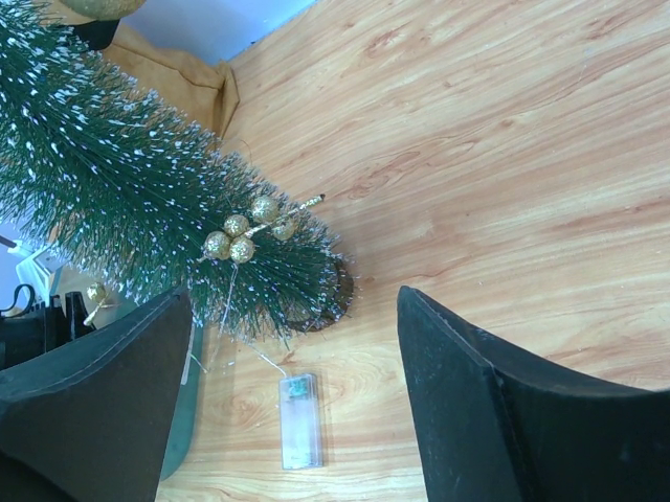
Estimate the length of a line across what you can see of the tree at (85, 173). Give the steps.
Physical span ≈ 8.5 cm
Edges: (34, 244), (145, 93)
Span in the image = √((145 - 34)² + (244 - 93)²) = 187 px
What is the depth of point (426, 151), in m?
0.431
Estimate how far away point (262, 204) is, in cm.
23.0
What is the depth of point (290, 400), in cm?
40.6
